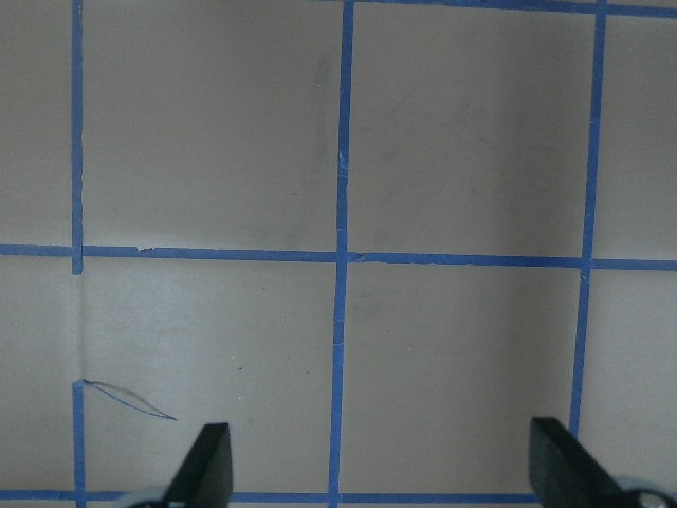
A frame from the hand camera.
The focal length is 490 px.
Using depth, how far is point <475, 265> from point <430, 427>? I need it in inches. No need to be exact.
About 7 in, straight-line.
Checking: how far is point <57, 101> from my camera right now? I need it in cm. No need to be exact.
Somewhere near 45 cm.
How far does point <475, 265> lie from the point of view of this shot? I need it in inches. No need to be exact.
That's 19 in.
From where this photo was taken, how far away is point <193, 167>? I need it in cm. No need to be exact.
The depth is 46 cm.
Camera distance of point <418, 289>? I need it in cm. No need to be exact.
About 48 cm.
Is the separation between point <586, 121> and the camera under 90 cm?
yes
